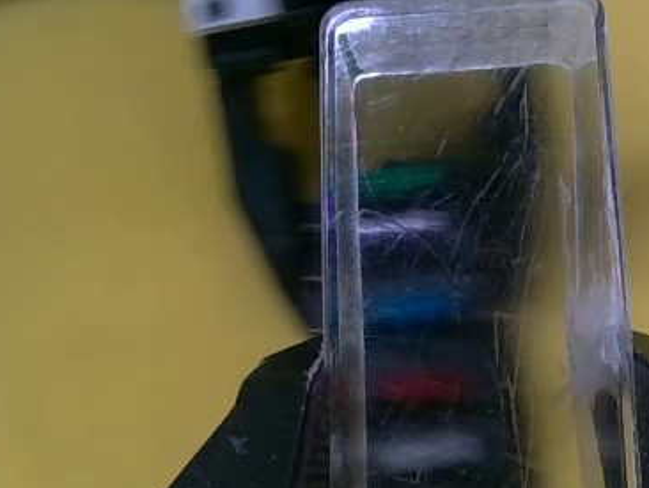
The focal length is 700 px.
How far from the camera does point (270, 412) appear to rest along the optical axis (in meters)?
0.073

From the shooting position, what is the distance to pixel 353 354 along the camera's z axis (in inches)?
3.74

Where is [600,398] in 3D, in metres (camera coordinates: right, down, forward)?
(0.037, 0.021, 0.087)

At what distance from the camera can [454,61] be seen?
0.106 m

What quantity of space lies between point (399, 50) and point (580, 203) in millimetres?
36

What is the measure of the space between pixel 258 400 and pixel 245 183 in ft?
0.345

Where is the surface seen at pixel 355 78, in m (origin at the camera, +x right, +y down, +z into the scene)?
(0.005, -0.025, 0.107)

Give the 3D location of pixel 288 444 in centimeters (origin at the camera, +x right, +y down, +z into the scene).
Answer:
(-0.4, 2.0, 6.9)

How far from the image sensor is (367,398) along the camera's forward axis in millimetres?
108

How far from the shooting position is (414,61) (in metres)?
0.107

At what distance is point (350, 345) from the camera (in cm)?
9.5

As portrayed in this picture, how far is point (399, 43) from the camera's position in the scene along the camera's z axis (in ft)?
0.344

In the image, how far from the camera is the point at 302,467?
6.7cm

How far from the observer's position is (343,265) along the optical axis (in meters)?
0.099
